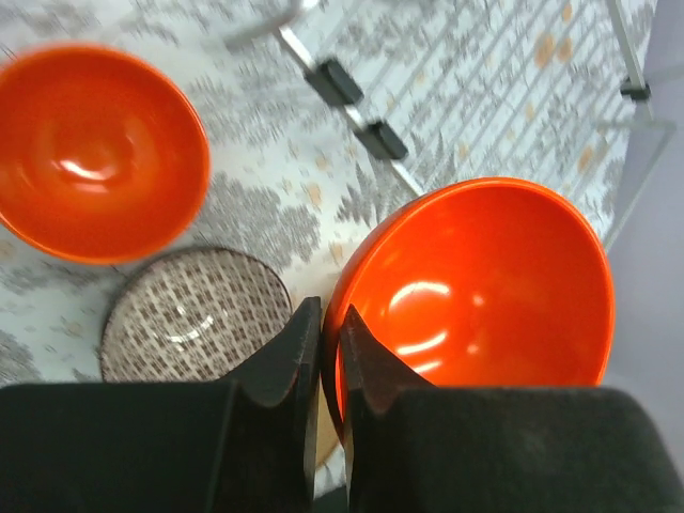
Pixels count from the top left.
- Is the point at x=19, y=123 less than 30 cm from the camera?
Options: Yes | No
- Yes
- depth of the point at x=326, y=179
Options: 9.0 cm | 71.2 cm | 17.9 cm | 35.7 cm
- 35.7 cm
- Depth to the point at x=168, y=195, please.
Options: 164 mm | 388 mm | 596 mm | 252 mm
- 252 mm
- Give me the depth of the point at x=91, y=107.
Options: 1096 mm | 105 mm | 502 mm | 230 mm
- 230 mm
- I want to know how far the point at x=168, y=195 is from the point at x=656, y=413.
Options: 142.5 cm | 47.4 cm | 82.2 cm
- 82.2 cm
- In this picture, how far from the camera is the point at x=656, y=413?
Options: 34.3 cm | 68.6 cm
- 68.6 cm
